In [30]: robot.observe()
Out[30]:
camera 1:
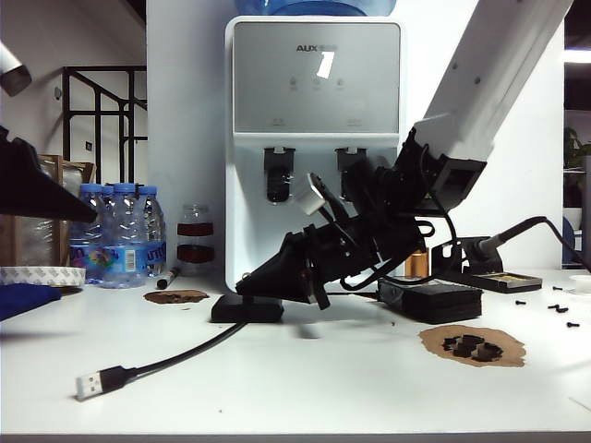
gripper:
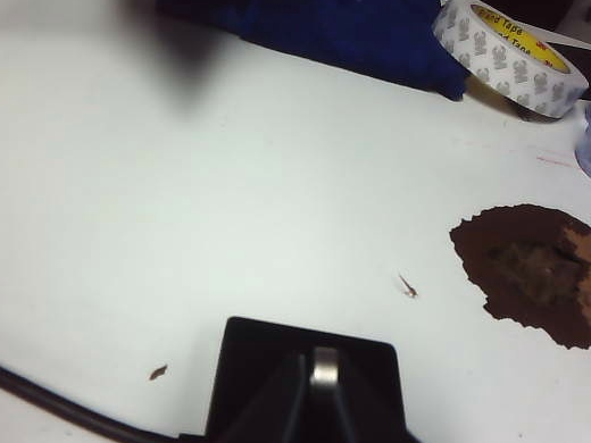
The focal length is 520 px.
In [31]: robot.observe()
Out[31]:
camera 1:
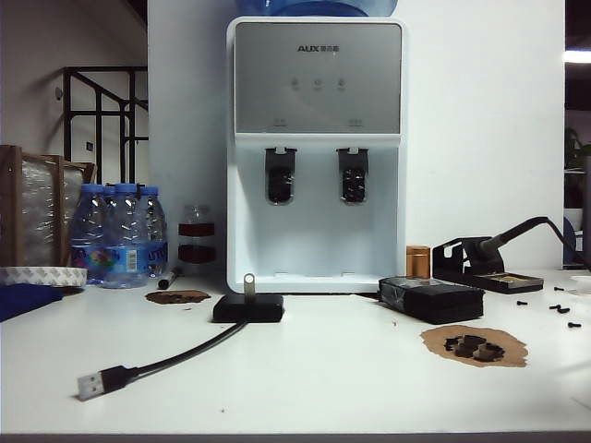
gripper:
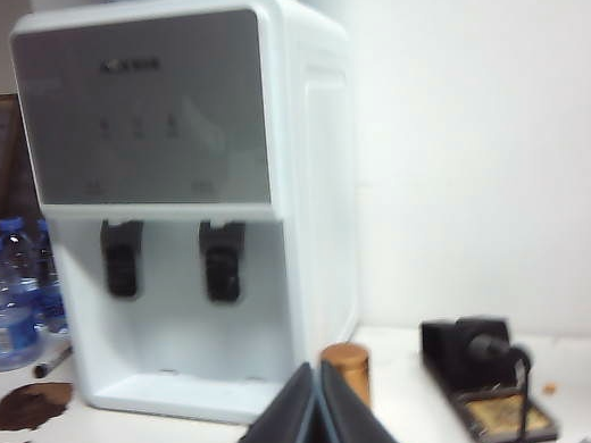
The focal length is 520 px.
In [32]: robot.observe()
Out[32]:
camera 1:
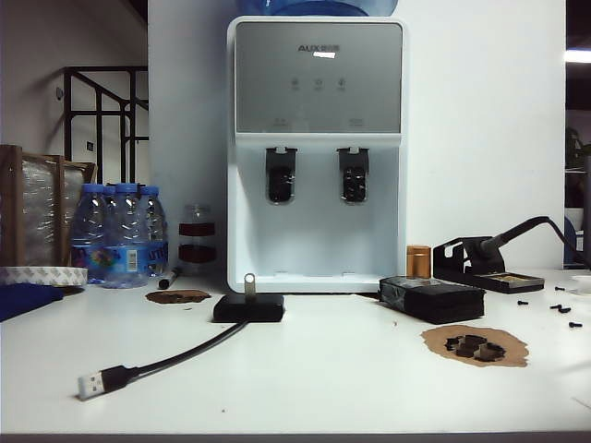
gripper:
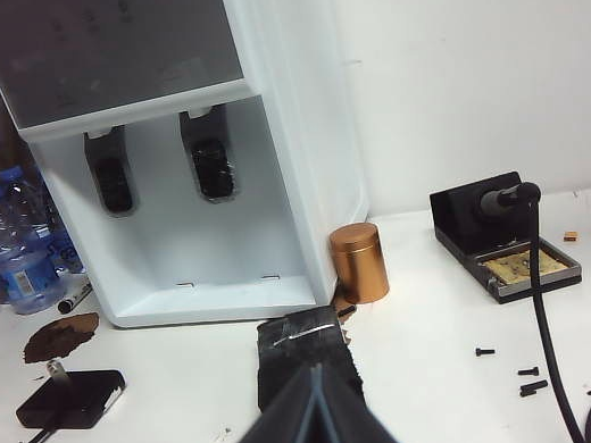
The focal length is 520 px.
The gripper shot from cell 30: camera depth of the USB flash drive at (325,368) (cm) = 9.4
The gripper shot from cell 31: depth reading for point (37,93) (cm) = 44.0
